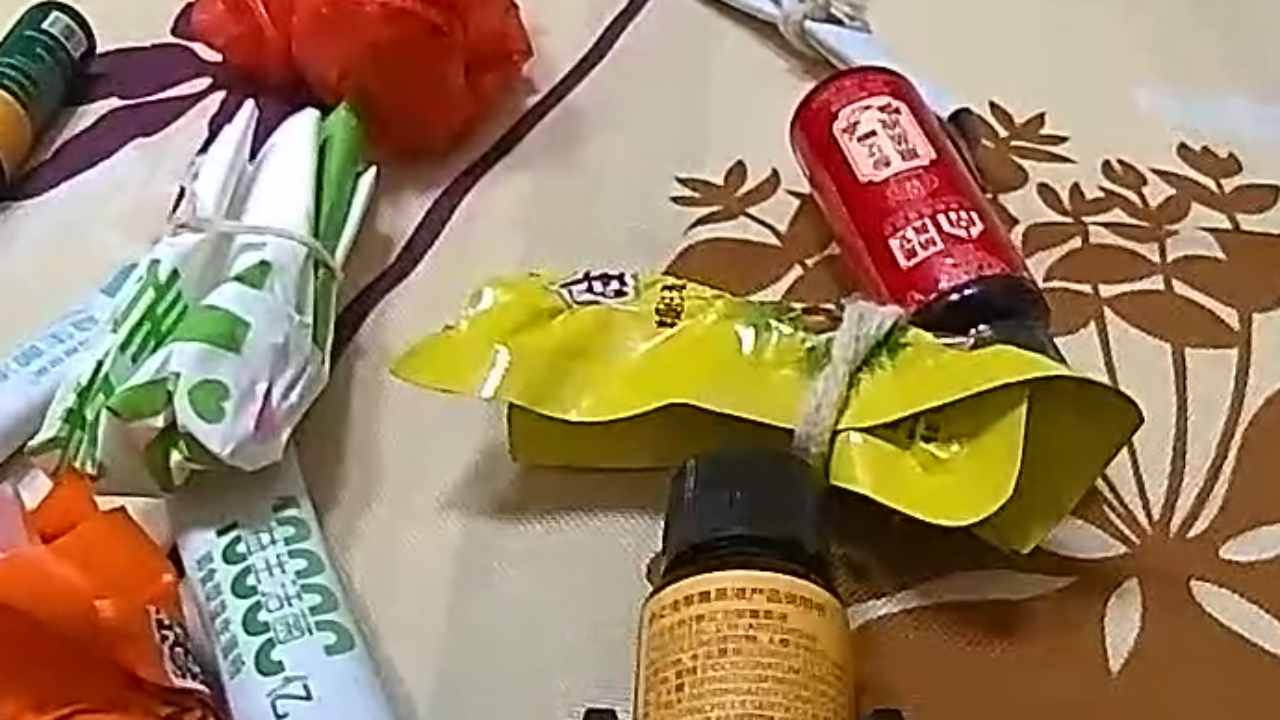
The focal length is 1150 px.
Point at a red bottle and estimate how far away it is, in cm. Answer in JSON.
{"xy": [911, 188], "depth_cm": 16.0}
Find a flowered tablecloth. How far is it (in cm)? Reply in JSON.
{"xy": [1208, 568], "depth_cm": 14.5}
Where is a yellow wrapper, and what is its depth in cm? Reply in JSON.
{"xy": [744, 383], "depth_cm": 14.2}
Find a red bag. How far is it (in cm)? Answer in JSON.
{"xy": [364, 2], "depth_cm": 17.9}
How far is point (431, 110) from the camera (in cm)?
19.2
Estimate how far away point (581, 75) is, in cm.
22.4
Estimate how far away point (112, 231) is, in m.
0.20
